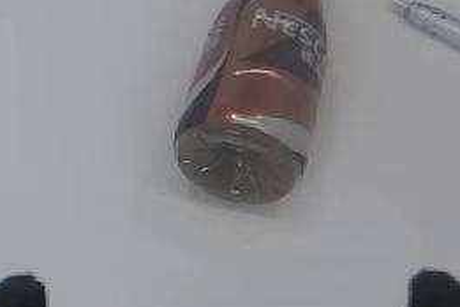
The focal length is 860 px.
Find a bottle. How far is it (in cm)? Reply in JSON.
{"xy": [245, 127], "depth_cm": 35.2}
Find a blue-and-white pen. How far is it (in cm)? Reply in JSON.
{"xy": [457, 34], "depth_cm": 44.4}
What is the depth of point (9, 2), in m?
0.47
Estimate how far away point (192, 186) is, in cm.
40.1
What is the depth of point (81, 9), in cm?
46.6
